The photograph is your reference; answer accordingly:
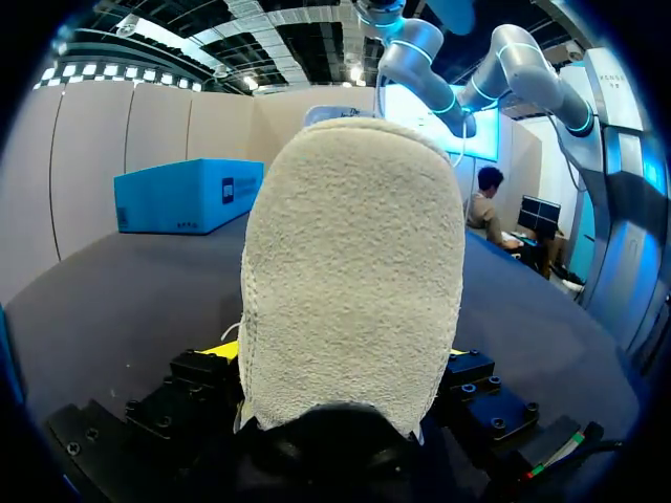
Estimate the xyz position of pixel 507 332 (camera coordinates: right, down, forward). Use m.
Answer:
(0.168, 0.073, 0.155)

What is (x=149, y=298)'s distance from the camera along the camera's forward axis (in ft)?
0.545

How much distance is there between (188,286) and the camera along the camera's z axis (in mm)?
199

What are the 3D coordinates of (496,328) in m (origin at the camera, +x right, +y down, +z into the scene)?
(0.157, 0.069, 0.163)

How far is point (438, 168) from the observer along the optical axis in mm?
50

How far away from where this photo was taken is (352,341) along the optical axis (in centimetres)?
5.2

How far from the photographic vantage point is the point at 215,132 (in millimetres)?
1956

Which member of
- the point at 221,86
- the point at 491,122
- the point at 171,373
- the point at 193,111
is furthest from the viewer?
the point at 221,86

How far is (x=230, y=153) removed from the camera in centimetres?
220.0

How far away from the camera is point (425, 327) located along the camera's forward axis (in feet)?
0.173

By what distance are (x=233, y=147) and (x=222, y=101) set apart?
24.22 inches

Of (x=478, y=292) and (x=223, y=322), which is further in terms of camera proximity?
(x=478, y=292)

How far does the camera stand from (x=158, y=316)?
14.5 centimetres

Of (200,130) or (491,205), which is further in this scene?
(200,130)

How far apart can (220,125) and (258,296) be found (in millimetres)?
2742

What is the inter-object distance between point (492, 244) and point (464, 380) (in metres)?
0.525

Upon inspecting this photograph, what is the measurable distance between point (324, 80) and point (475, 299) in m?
5.590

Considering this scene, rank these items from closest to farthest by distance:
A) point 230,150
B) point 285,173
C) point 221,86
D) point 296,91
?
point 285,173
point 296,91
point 230,150
point 221,86

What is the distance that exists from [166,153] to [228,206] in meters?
2.041

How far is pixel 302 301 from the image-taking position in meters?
0.053

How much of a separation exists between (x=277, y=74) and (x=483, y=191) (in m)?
5.249

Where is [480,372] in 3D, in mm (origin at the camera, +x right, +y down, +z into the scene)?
(55, 44, 62)

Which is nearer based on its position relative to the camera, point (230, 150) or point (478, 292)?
point (478, 292)
